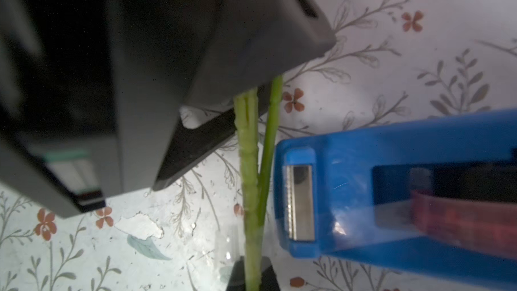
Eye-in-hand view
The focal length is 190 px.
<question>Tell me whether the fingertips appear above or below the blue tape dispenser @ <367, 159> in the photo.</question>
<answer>Below</answer>
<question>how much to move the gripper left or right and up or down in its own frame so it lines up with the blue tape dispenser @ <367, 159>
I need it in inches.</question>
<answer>Right by 1.8 inches; up by 2.1 inches</answer>
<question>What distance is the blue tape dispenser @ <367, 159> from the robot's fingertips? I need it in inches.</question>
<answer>2.8 inches</answer>
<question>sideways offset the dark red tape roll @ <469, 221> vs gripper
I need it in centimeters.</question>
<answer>Right by 6.1 centimeters</answer>
